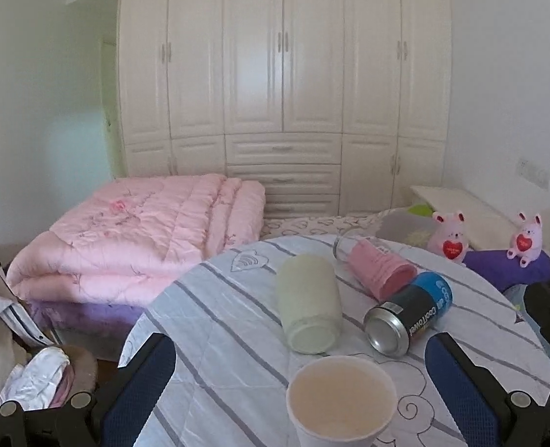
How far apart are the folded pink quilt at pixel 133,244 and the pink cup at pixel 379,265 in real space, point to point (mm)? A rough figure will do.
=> 770 mm
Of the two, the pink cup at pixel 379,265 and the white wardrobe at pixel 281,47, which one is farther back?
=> the white wardrobe
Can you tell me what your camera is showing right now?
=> I see a bedroom with a few cups and a drink can on a bed, a puffy pink quilt to the left, and a tall white wardrobe along the back.
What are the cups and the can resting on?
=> A bed with white bedding
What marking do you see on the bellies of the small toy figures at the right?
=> Each one has a red heart on its belly.
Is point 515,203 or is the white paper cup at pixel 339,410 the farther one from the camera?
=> point 515,203
